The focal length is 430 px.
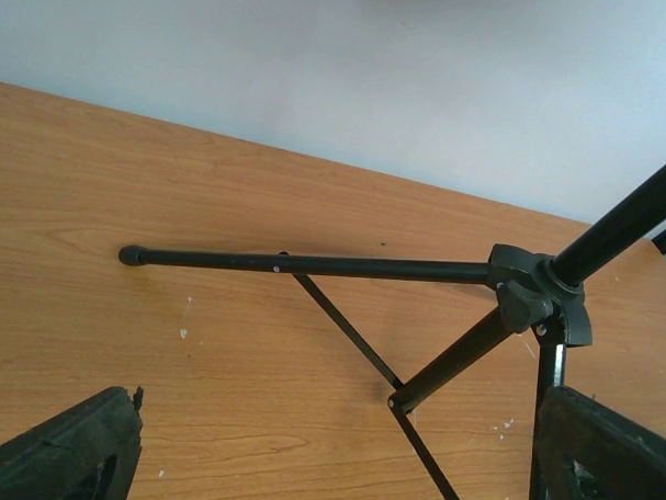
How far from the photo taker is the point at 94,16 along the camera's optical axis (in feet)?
1.401

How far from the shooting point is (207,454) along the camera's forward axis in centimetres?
30.2

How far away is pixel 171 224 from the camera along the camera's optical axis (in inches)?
16.58

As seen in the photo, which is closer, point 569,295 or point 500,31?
point 569,295

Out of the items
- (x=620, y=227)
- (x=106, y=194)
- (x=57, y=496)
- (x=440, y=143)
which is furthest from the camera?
(x=440, y=143)

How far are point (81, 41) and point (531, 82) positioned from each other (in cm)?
52.8

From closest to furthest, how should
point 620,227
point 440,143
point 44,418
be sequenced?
point 620,227 → point 44,418 → point 440,143

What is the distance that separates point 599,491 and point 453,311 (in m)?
0.430

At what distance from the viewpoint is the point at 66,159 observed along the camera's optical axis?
0.422 meters

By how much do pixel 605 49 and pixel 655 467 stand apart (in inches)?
24.58

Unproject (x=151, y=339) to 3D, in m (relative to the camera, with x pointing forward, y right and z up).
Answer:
(0.340, -0.145, -0.072)

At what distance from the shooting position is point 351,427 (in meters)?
0.358

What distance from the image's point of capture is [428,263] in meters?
0.264

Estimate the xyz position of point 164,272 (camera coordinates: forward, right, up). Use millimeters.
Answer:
(383, -151, -20)

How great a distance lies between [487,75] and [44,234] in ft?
1.686

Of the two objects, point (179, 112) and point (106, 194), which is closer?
point (106, 194)

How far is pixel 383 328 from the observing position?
1.446 feet

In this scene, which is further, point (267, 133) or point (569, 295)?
point (267, 133)

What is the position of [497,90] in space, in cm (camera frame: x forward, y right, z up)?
(55.5, 21.3, 20.6)

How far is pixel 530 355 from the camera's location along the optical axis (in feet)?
1.641

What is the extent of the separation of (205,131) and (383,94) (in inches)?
8.87

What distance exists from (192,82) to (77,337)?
0.311 m

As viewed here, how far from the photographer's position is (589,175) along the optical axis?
70.4cm
